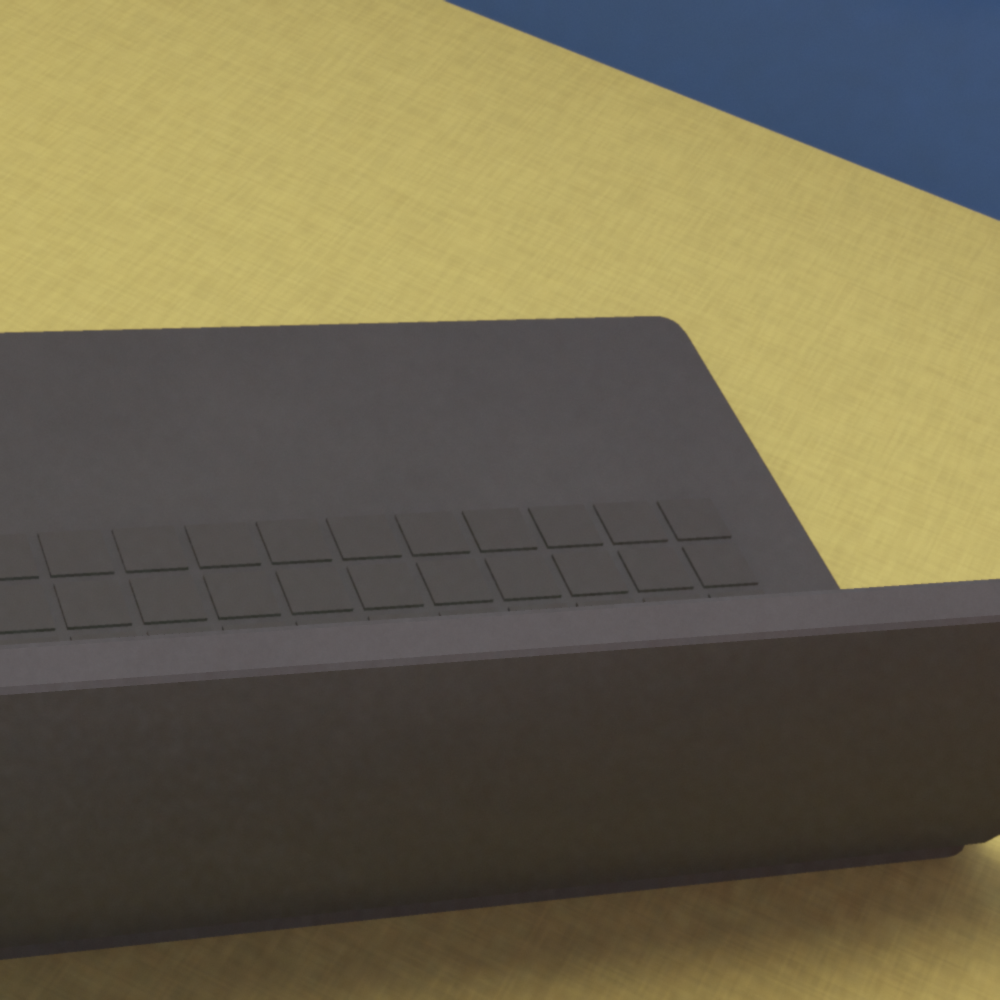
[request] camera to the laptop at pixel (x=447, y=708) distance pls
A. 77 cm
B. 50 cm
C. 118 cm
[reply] B.
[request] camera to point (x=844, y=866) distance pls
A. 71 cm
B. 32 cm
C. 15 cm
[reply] A.
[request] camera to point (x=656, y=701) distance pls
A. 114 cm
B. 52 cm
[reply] B.
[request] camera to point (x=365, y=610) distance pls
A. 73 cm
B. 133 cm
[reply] A.
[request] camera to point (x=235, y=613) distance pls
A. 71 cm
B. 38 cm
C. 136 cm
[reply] A.
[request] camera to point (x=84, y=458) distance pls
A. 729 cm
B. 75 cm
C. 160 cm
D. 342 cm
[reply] B.
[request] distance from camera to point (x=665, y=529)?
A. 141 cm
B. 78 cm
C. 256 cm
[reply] B.
